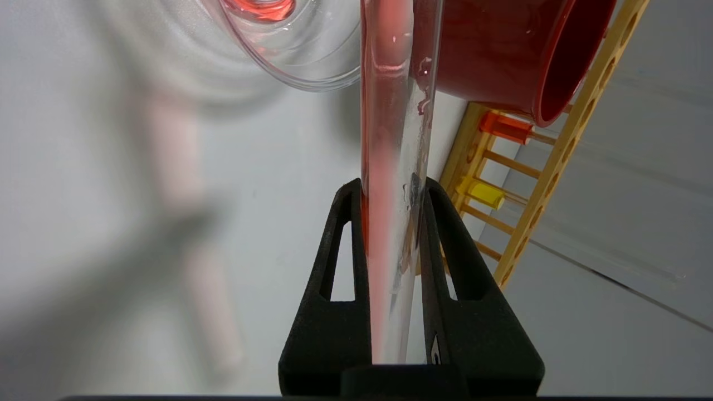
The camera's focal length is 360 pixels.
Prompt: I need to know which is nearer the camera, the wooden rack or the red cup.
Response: the red cup

